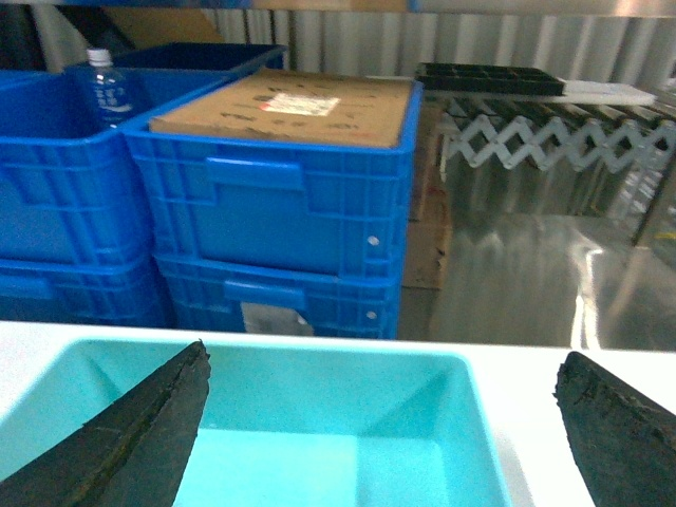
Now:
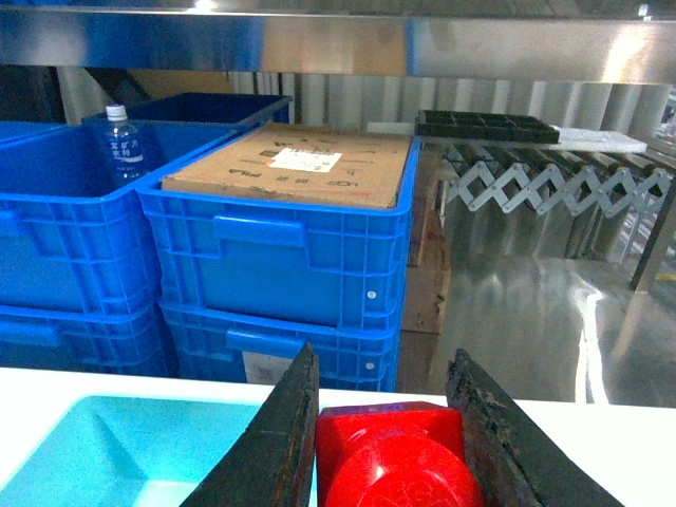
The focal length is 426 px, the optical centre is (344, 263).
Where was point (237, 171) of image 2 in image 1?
[229, 115]
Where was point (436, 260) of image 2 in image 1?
[437, 215]
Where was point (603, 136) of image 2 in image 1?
[610, 89]
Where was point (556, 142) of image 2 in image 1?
[560, 94]
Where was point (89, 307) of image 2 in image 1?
[80, 258]
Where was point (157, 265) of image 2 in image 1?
[150, 215]
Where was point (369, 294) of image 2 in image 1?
[370, 239]
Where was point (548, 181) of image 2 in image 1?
[552, 135]
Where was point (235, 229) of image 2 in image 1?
[229, 172]
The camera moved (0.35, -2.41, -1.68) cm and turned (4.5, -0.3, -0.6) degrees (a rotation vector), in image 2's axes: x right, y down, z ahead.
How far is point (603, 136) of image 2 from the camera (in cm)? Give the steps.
Match in image 1: (610, 89)
Lens distortion: small
With the camera's turn undone = (610, 89) rotated by (-4.5, 0.3, 0.6) degrees = (607, 129)
Disparity in y = 129 − 136 = -7 px, too small to triangulate
Depth by eye ≈ 153.4 cm
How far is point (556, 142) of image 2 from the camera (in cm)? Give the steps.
Match in image 1: (560, 94)
Lens distortion: small
With the camera's turn undone = (560, 94) rotated by (-4.5, 0.3, 0.6) degrees = (558, 133)
Disparity in y = 133 − 142 = -9 px, too small to triangulate
Depth by eye ≈ 135.3 cm
